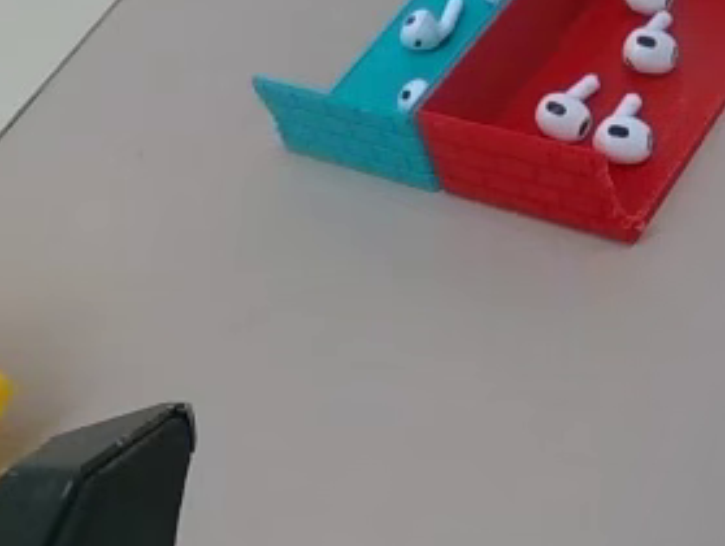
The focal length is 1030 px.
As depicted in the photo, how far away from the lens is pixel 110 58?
0.478 metres

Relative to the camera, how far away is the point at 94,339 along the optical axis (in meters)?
0.357

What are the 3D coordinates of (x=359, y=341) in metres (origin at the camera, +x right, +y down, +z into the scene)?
(0.000, 0.022, 0.316)

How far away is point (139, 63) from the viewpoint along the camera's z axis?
1.533ft

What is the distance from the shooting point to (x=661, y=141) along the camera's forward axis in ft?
1.071

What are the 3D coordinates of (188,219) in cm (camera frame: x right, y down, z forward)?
(-6.3, -1.9, 38.4)

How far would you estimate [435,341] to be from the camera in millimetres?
306

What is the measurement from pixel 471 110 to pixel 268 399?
119mm

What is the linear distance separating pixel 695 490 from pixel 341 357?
11.5cm

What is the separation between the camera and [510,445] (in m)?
0.273

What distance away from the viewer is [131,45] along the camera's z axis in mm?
479

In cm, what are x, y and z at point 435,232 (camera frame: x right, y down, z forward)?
(2.4, -1.2, 33.6)

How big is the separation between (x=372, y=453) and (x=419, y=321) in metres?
0.048

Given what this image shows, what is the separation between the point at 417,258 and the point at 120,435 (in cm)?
24.7

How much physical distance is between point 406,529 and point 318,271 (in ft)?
0.343

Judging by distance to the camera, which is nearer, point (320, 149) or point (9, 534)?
point (9, 534)

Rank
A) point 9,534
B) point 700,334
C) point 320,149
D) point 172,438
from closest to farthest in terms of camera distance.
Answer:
point 9,534 < point 172,438 < point 700,334 < point 320,149

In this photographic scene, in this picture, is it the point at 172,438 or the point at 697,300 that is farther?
the point at 697,300

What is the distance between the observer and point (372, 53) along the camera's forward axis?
0.412 m

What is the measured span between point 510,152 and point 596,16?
9.9cm

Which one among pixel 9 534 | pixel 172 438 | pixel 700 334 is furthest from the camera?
pixel 700 334

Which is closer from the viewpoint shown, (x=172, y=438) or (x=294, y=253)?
(x=172, y=438)

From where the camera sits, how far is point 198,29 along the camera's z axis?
18.53 inches
